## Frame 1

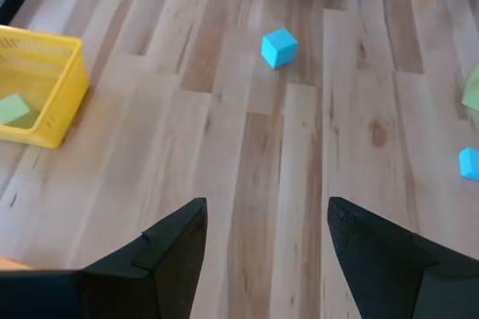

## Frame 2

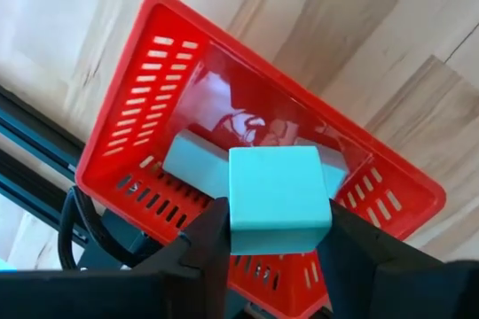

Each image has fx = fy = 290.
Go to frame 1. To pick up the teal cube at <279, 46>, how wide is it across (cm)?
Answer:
4.7
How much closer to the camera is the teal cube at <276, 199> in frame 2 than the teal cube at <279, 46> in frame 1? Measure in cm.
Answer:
25.2
